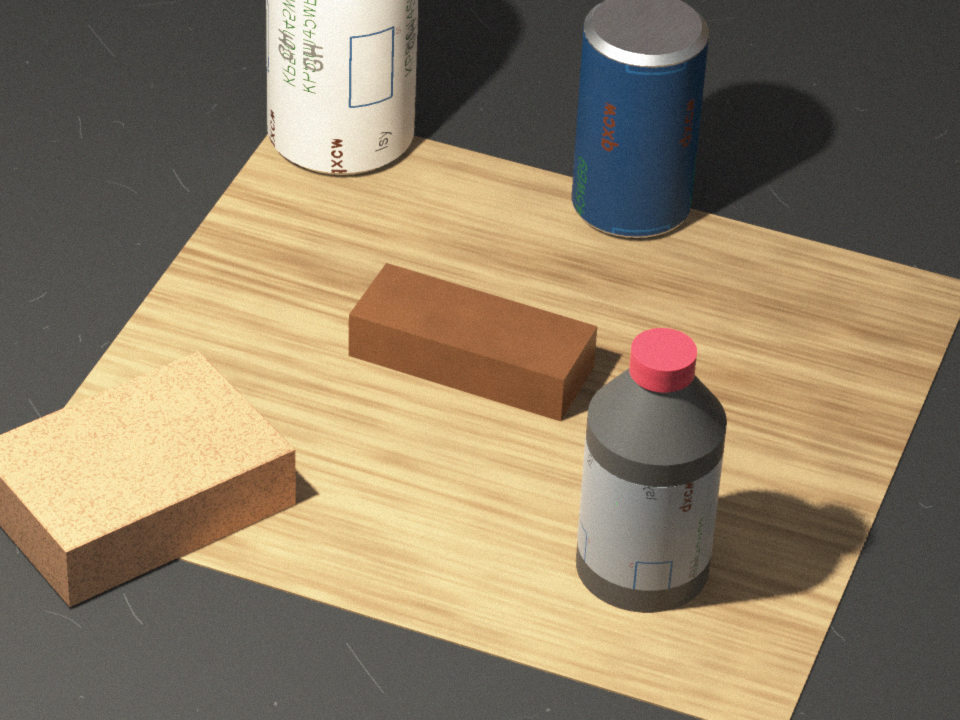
distance camera the can @ (x=639, y=116)
Answer in centimeters. Leave out the unit.
=> 164
The surface at (x=712, y=0) is how far from the camera, in centimeters? Leave out the unit.
=> 187
The bottle @ (x=651, y=479) — depth, in centimeters? Leave out the unit.
=> 142
Can you measure the box @ (x=140, y=477) to the surface at (x=712, y=0), in centimeters? Leave out the unit.
=> 56
From where this photo was taken, how far away is the box @ (x=140, y=477), in centimeters? Leave out the unit.
=> 148
